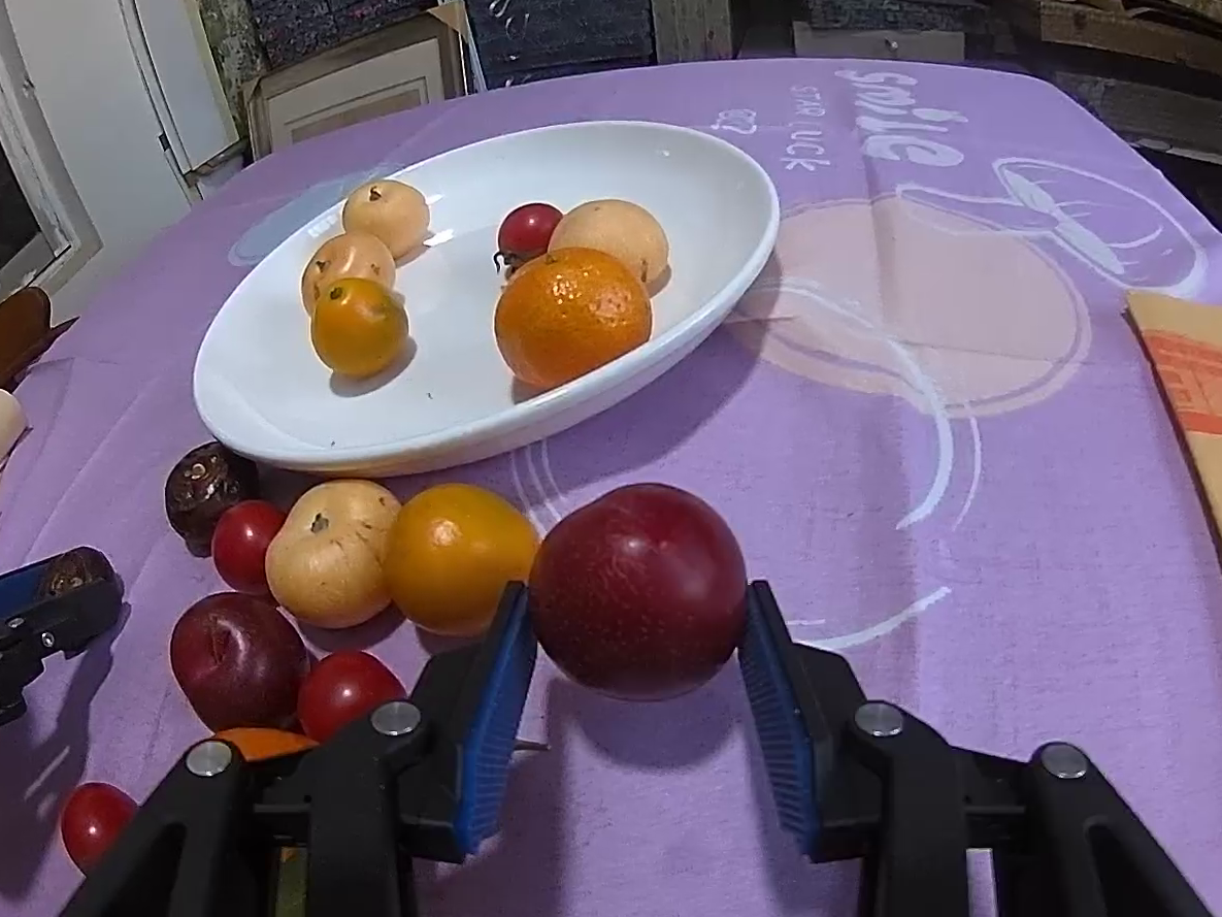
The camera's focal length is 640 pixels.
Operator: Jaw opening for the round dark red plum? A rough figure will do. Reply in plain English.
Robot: Best guess: 39 mm.
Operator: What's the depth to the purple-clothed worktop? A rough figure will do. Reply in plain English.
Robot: Depth: 179 mm.
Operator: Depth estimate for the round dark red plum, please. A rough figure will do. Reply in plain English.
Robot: It's about 103 mm away.
